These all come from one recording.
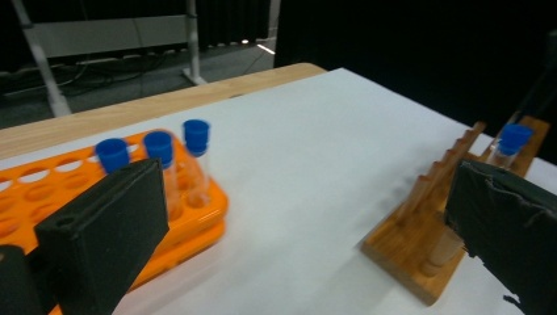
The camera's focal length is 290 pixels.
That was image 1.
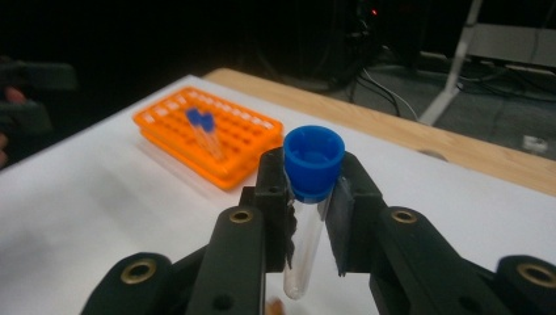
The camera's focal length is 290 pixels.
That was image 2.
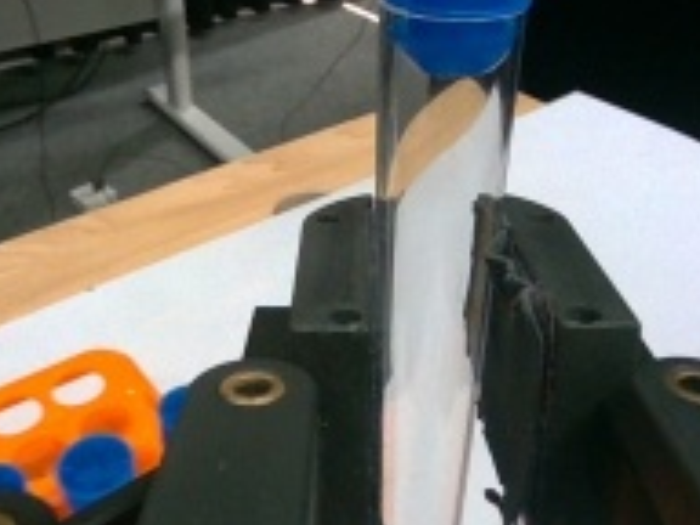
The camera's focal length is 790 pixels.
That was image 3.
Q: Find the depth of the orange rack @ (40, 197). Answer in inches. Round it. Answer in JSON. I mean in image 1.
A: {"result_in": 8}
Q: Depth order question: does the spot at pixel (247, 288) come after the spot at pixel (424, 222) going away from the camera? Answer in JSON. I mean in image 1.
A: {"result": false}
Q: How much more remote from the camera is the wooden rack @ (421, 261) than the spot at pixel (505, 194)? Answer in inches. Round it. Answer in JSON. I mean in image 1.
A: {"result_in": 7}
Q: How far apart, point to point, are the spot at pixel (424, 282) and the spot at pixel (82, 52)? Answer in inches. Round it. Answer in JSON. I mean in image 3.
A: {"result_in": 90}
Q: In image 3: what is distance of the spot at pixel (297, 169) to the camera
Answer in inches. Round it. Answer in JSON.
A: {"result_in": 21}
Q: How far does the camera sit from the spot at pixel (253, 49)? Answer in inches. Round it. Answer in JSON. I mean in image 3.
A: {"result_in": 90}
